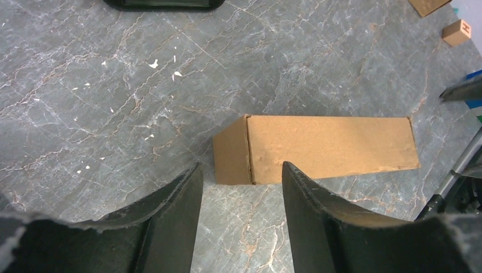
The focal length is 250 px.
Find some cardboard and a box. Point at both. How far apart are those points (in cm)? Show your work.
Cardboard: at (457, 31), depth ≈ 44.8 cm
Box: at (333, 146), depth ≈ 20.1 cm
Offset in the image plane ≈ 37.7 cm
Depth offset = 44.8 − 20.1 = 24.7 cm
Total distance = √(offset in the image plane² + depth offset²) = √(37.7² + 24.7²) = 45.1 cm
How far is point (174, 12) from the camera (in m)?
0.275
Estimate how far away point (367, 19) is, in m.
0.398
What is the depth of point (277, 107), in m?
0.299
